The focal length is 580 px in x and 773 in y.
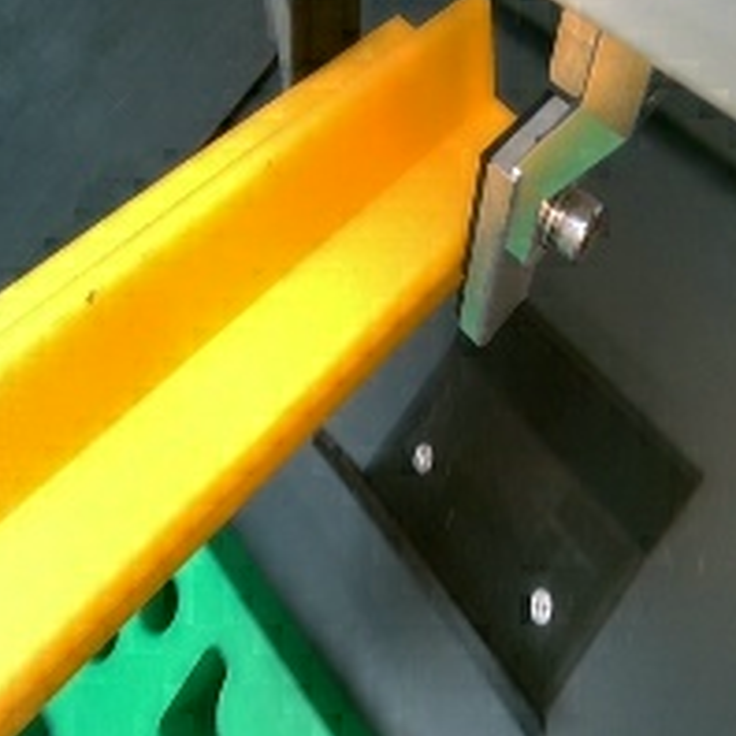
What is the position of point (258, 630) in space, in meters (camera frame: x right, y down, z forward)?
(-0.048, 0.086, 0.260)

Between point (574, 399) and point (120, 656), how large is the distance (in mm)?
229

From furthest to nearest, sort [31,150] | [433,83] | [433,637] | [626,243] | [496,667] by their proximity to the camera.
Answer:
[31,150] → [626,243] → [433,637] → [496,667] → [433,83]

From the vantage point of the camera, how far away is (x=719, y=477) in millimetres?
273

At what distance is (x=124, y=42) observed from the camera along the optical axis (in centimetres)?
36.5

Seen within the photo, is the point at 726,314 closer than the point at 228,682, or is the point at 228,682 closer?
the point at 228,682

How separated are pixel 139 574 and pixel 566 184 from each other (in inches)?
3.73

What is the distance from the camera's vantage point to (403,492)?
11.83 inches

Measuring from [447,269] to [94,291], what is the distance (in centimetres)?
7.2

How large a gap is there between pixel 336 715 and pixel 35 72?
0.33m

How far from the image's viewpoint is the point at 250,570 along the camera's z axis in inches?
12.14

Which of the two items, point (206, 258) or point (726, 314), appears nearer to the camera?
point (206, 258)

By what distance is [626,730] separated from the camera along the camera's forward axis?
10.16 inches

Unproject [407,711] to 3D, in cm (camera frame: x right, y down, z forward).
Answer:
(1.9, 12.3, 28.2)

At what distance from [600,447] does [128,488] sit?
0.22 m

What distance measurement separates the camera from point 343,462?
25.2 centimetres

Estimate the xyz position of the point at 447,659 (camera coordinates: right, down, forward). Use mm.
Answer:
(38, 105, 283)

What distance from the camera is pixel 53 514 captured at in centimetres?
10.3

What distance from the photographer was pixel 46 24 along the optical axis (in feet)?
1.14

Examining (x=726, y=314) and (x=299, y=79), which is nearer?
(x=299, y=79)

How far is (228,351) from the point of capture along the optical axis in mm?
113

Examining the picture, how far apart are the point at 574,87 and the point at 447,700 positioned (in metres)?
0.23

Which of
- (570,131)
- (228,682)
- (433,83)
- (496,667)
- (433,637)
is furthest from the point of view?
(433,637)
